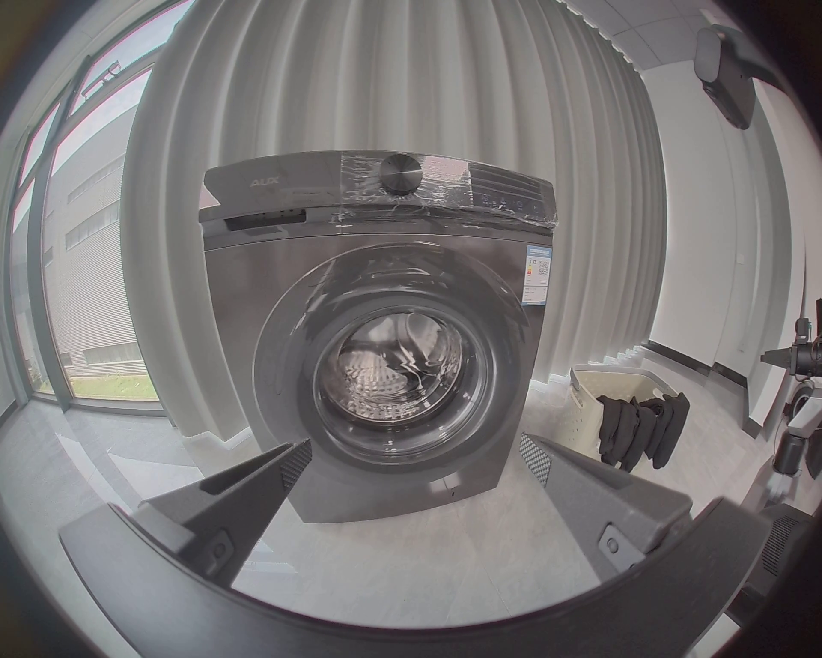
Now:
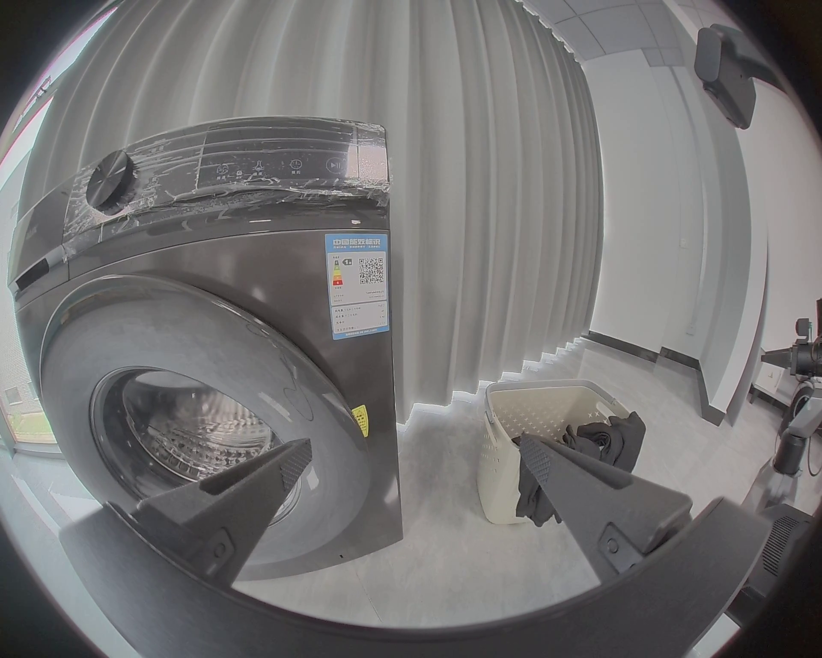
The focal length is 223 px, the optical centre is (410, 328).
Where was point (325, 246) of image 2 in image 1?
[526, 252]
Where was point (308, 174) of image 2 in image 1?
[525, 211]
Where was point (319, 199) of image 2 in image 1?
[527, 226]
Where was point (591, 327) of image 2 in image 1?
[651, 336]
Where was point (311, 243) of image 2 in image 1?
[519, 249]
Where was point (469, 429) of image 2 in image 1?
[542, 411]
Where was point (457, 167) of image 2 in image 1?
hidden
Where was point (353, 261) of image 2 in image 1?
[537, 262]
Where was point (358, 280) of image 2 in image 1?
[537, 273]
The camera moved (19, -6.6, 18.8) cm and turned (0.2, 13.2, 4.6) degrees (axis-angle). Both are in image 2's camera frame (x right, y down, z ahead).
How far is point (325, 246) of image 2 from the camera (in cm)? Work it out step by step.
Match in image 1: (526, 252)
Lens distortion: too large to triangulate
Depth by eye ≈ 20.2 cm
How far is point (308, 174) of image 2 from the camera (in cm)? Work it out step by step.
Match in image 1: (525, 211)
Lens distortion: too large to triangulate
Depth by eye ≈ 16.7 cm
